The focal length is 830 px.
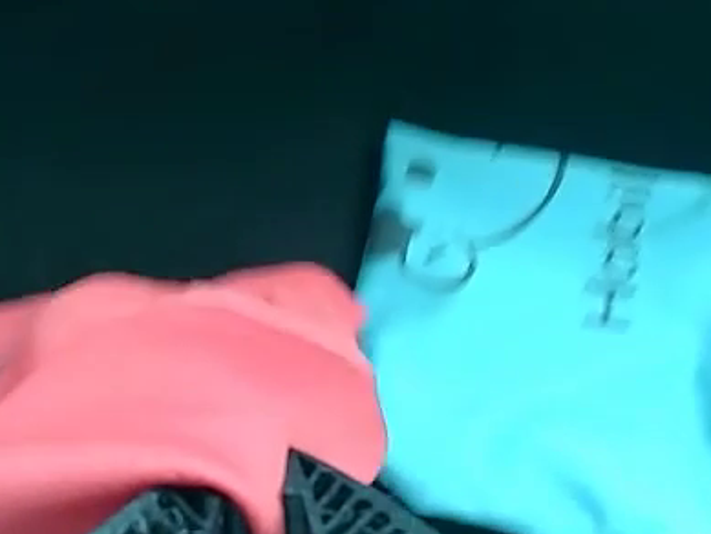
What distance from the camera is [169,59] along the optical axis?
34.2cm

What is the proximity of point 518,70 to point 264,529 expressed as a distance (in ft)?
0.950

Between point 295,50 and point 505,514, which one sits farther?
point 295,50

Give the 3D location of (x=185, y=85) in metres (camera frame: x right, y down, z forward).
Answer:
(-0.069, -0.074, 0.340)

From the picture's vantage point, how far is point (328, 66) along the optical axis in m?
0.353

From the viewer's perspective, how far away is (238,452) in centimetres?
12.5

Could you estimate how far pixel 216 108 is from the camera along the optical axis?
1.109 feet

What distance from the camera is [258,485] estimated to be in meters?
0.121

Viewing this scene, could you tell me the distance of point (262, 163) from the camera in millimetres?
333

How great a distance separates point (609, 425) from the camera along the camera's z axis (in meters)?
0.296

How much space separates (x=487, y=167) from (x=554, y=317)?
0.213ft

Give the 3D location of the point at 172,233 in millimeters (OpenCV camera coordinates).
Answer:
(-70, -13, 317)

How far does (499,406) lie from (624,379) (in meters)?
0.051

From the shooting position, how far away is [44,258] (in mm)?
305

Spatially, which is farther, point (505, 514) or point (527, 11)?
point (527, 11)

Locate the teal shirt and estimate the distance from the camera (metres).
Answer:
[607,355], 0.311 metres

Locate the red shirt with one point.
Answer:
(6,447)

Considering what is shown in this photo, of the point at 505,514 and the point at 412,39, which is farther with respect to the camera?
the point at 412,39

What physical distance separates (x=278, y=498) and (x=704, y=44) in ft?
1.122
